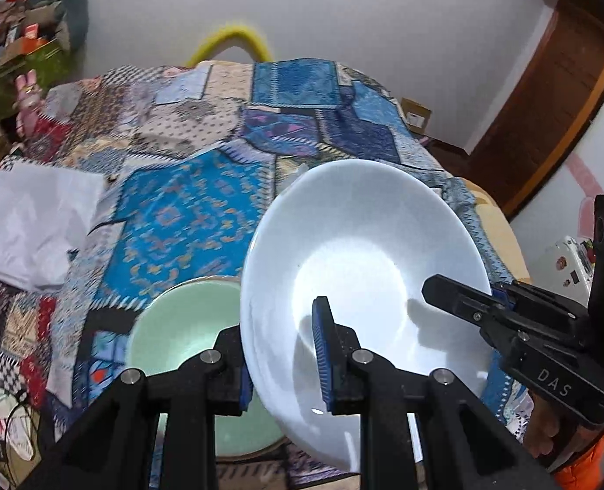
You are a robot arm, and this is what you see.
The range offset of the spot at (416, 78) beyond the spot at (156, 107) is 96.6 cm.
As far as I can tell, the spot at (322, 30) is 116.3 cm from the camera.
Between the spot at (252, 24) and the spot at (349, 86), the nearer to the camera turns out to be the spot at (349, 86).
